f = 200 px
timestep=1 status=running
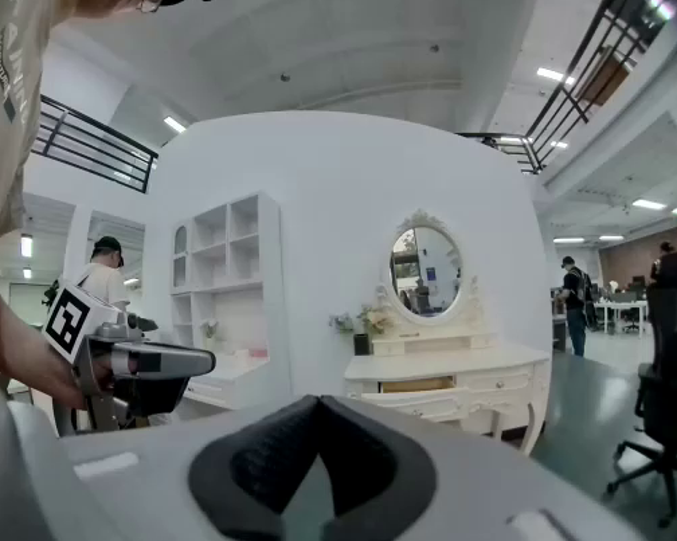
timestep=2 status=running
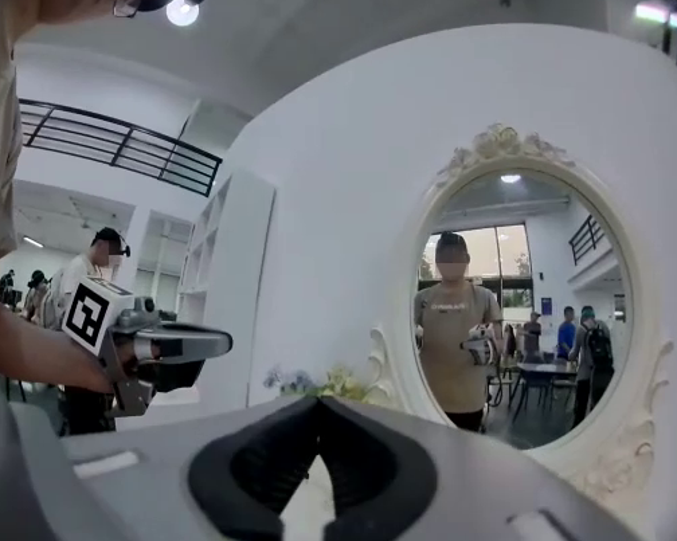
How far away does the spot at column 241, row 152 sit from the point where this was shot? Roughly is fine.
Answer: ~2.3 metres
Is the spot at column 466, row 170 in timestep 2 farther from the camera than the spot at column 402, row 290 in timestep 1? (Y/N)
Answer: N
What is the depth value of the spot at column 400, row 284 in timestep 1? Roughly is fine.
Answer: ~1.3 metres
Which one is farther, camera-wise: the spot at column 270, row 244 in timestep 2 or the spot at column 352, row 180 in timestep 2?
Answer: the spot at column 270, row 244 in timestep 2
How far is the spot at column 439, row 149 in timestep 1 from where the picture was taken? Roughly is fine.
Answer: ~1.4 metres
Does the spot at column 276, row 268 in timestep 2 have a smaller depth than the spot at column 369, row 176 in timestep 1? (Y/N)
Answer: Y
